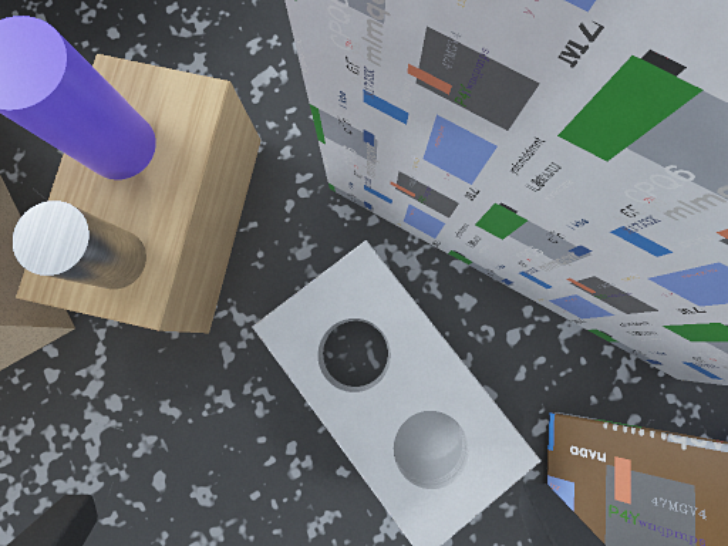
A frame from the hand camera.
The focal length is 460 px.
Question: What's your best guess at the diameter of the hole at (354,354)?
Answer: 23 mm

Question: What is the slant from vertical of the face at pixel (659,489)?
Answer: 44 deg

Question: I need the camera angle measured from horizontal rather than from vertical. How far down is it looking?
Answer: 82 deg

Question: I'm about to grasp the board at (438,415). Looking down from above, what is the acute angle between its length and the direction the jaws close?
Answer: 53 deg

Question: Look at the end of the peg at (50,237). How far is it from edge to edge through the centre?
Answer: 17 mm

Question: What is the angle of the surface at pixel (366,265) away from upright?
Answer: 90 deg

